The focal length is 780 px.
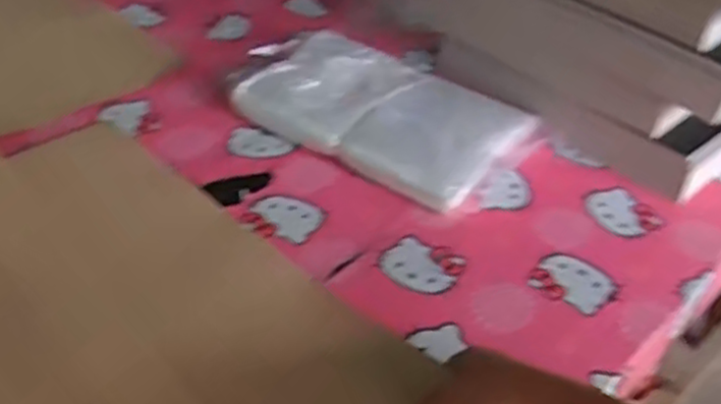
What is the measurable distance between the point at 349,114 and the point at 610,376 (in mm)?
436

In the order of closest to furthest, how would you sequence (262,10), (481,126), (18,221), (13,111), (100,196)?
(18,221), (100,196), (481,126), (13,111), (262,10)

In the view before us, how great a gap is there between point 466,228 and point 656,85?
28.3cm

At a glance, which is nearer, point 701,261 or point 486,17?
point 701,261

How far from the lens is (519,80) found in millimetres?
1017

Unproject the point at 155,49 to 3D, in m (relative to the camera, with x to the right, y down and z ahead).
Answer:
(-0.293, -0.218, 1.106)

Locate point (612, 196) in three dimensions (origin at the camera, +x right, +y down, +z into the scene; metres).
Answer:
(0.295, -0.006, 0.911)

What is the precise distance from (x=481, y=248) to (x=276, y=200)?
0.230 meters

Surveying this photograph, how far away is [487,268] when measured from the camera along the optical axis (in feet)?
2.645

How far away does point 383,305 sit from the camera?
756 mm

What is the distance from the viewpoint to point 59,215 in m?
0.769

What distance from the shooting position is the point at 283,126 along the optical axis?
0.941m

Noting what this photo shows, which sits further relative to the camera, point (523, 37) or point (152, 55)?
point (152, 55)

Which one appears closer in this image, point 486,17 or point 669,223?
point 669,223

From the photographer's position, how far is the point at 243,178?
0.884 m

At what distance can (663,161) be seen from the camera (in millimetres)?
909

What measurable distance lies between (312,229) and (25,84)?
502 millimetres

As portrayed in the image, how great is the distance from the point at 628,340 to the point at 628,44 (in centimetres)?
35.0

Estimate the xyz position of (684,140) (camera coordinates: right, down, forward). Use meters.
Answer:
(0.387, -0.073, 0.931)

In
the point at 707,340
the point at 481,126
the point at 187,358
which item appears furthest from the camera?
the point at 707,340

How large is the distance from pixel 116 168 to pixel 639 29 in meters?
0.601

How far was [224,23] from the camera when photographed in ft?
3.880

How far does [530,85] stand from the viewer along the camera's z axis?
1010mm
